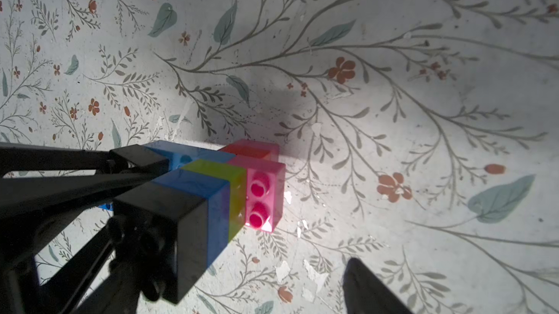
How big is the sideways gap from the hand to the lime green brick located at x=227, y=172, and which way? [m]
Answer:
Left 0.010 meters
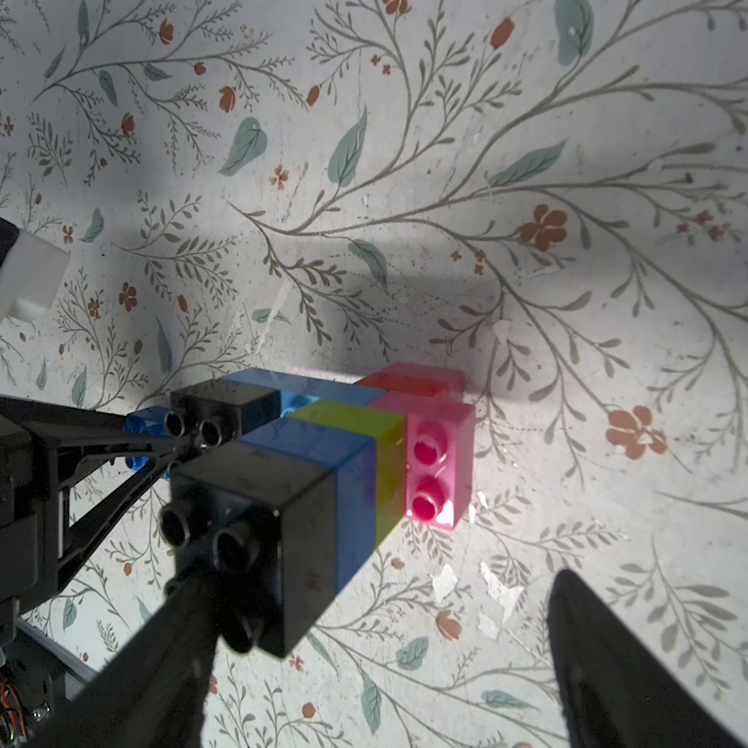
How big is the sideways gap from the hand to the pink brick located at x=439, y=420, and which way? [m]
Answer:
Right 0.013 meters
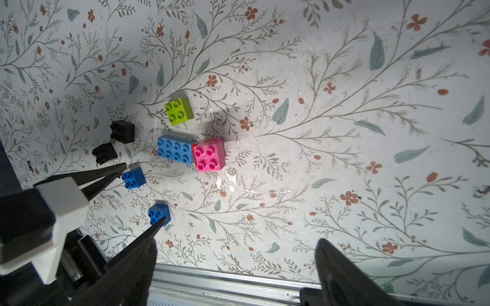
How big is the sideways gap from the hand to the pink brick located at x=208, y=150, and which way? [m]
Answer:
Left 0.037 meters
